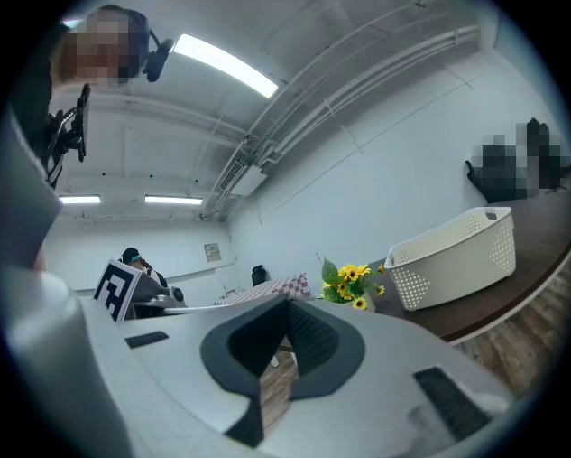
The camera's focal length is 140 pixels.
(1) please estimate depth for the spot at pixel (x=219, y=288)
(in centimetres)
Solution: Roughly 358.5 centimetres.
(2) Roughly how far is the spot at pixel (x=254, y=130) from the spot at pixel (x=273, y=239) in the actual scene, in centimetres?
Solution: About 237.2 centimetres, straight-line.
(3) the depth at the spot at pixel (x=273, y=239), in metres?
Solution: The camera is 3.089 metres from the spot at pixel (x=273, y=239).
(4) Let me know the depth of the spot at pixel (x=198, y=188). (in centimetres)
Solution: 308.1 centimetres or so.
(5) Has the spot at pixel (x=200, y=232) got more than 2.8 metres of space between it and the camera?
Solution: yes
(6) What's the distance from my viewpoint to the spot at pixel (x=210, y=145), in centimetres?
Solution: Estimated at 220.5 centimetres.
